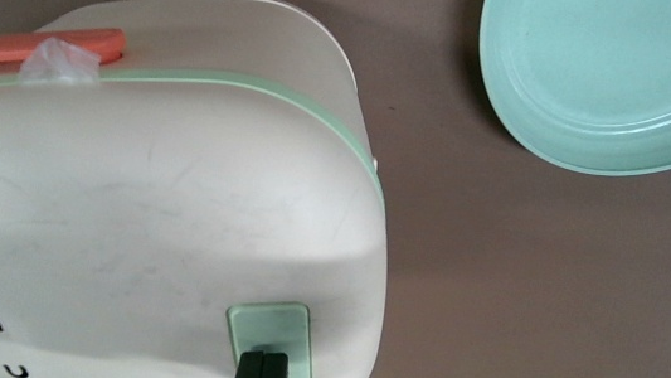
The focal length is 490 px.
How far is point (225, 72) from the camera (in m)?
0.14
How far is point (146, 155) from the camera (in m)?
0.13
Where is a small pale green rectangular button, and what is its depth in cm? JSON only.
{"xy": [270, 339], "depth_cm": 15.7}
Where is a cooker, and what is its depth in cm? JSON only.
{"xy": [130, 237], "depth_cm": 13.7}
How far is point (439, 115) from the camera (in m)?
0.31
